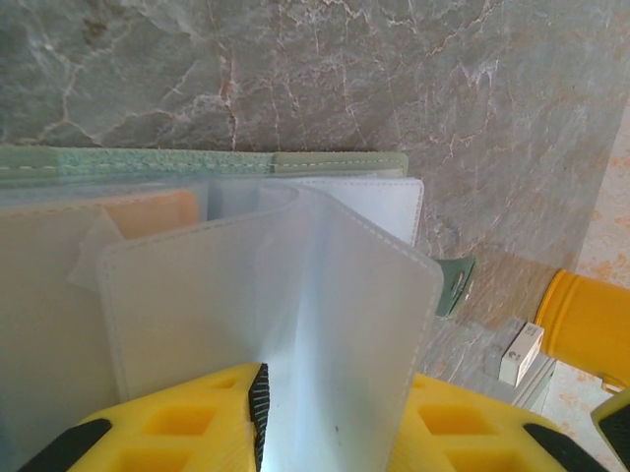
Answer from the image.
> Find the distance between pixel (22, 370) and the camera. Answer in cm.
6.7cm
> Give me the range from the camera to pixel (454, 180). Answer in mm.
173mm
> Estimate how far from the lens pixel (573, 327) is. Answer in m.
0.362m
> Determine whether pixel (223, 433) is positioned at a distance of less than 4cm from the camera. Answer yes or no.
no
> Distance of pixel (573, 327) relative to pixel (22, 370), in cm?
42.5cm
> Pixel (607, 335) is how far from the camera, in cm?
34.7cm
